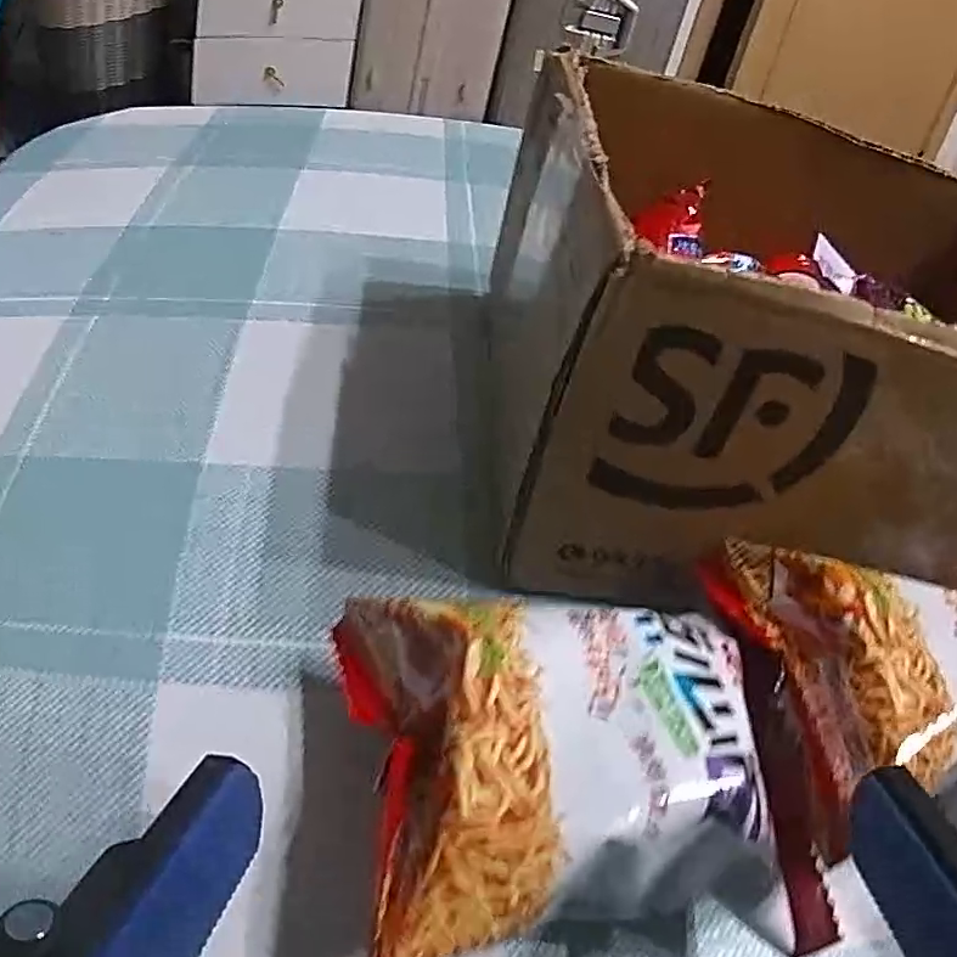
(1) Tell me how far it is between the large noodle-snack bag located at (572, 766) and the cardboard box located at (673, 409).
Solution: Best guess: 91 mm.
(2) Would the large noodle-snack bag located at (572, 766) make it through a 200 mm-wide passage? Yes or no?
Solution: Yes.
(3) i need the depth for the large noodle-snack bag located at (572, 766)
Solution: I'd estimate 151 mm.
